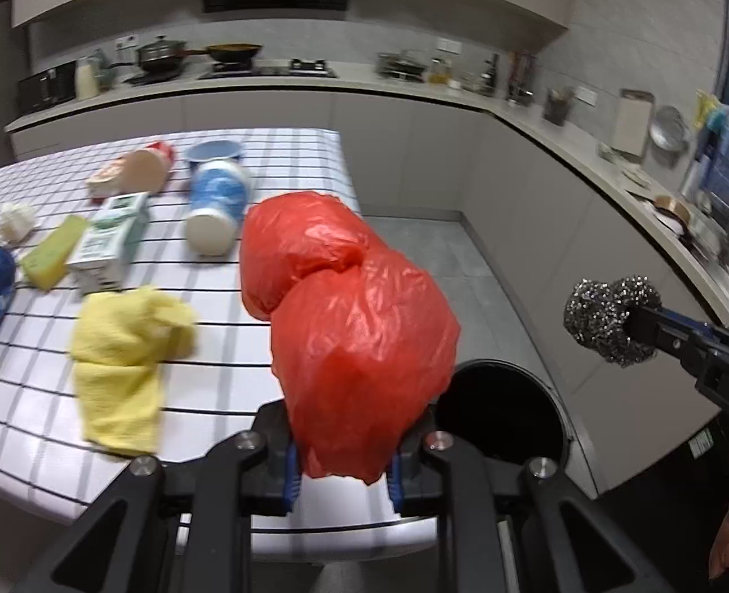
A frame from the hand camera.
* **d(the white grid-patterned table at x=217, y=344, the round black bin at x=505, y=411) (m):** 0.505
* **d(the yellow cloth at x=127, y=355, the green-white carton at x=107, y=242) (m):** 0.132
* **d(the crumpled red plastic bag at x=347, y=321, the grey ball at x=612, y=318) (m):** 0.159
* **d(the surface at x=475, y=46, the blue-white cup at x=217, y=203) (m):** 2.335
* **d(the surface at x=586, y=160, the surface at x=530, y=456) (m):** 1.161
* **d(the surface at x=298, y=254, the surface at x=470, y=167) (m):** 2.023
